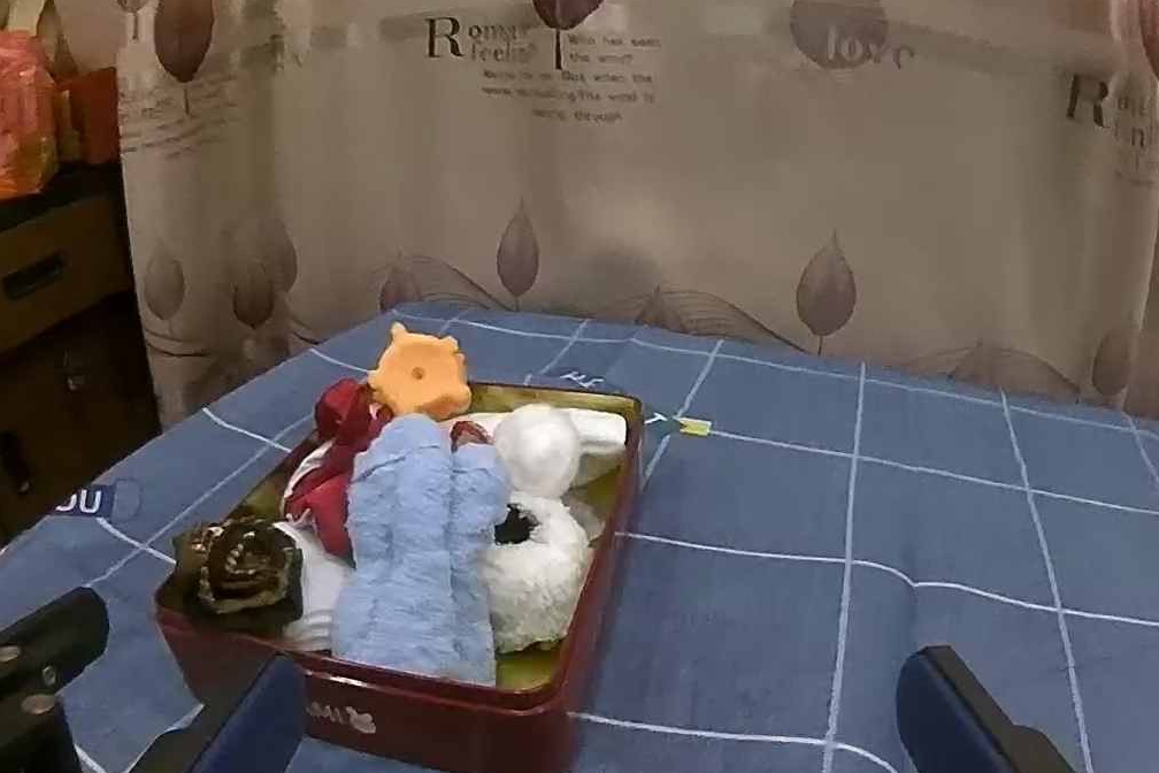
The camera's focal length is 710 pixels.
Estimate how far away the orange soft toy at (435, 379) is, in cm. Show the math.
True span ≈ 4.9 cm
Opposite edges: (377, 365), (469, 388)
Span in the image = √((469 - 377)² + (388 - 365)²) = 95 px
Distance = focal length · true span / span in the image = 710 · 4.9 / 95 = 36.6 cm
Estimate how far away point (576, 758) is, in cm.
24.4
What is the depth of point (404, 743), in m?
0.232
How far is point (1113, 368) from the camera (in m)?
0.484
